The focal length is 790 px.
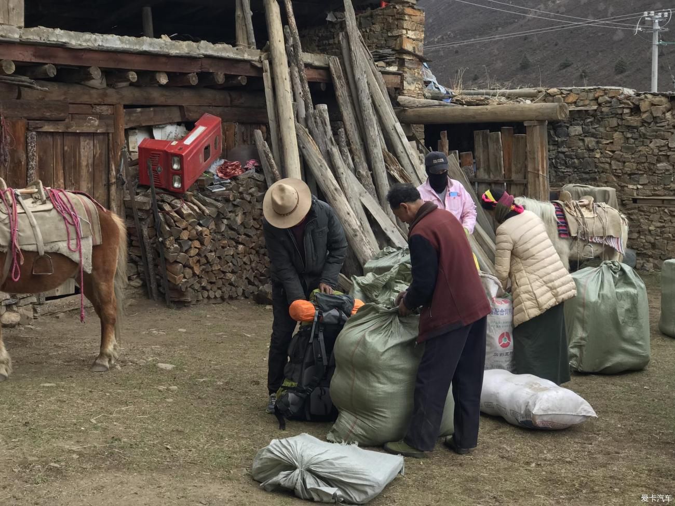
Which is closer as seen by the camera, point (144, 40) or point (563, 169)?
point (144, 40)

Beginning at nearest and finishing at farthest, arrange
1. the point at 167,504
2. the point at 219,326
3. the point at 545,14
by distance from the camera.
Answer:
1. the point at 167,504
2. the point at 219,326
3. the point at 545,14

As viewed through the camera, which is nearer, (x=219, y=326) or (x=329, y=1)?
(x=219, y=326)

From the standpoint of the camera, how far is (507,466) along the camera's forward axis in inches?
197

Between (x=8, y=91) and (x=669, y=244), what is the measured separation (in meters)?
10.5

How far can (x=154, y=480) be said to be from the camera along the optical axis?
14.0 feet

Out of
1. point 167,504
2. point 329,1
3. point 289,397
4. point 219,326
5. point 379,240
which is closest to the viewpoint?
point 167,504

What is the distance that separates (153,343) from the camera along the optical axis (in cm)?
807

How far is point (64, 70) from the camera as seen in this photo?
889 centimetres

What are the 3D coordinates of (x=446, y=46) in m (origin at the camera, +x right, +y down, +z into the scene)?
(7.76, -14.71, 56.31)

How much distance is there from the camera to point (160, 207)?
31.8 feet

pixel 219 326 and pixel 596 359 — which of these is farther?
pixel 219 326

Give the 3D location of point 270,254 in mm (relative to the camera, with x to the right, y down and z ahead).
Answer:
(-486, 11, 5703)

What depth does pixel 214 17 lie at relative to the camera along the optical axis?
13.5 meters

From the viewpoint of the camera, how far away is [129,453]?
4.73m

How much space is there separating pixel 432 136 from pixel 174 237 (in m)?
6.40

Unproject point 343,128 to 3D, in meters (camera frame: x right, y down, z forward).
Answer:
(0.09, -1.81, 11.52)

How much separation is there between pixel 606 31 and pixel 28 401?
50.6m

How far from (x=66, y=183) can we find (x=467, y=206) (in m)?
4.65

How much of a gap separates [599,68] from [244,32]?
38.5 meters

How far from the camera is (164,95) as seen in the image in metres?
10.1

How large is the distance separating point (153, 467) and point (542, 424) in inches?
107

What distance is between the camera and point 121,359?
7.20 metres
